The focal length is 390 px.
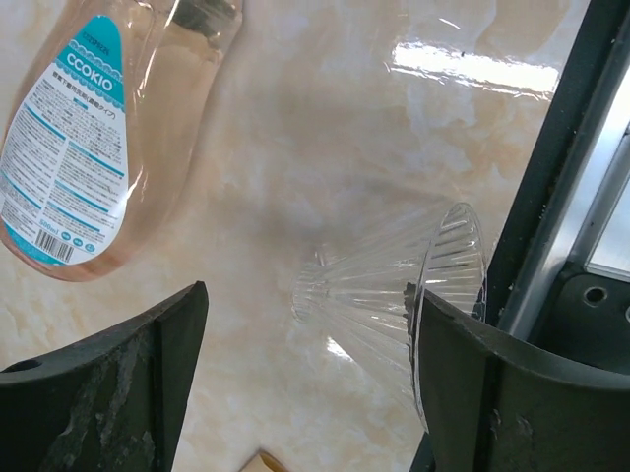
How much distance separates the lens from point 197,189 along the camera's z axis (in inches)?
8.64

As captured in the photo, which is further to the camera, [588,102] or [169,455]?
[588,102]

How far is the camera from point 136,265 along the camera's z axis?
246 mm

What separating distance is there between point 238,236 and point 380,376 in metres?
0.118

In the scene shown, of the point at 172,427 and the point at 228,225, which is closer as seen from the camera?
the point at 172,427

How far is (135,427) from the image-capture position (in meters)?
0.086

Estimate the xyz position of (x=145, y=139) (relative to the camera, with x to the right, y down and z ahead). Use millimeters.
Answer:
(-74, -44, 168)

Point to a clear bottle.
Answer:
(89, 147)

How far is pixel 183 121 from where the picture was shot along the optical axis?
178mm

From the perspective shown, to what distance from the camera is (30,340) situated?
292 mm

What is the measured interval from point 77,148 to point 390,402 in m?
0.216

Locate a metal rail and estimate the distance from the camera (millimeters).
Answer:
[581,197], 177 millimeters

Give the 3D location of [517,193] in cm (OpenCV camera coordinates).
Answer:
(9.7, -2.2, 18.4)

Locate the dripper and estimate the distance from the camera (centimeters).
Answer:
[394, 295], 21.2 centimeters

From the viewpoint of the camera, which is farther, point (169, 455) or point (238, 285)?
point (238, 285)

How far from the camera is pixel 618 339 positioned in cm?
18.4

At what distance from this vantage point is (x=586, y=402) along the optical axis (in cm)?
5.1

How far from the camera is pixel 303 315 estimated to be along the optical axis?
22.8 centimetres

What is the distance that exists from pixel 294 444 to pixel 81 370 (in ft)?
0.743

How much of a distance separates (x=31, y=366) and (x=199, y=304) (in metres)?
0.065
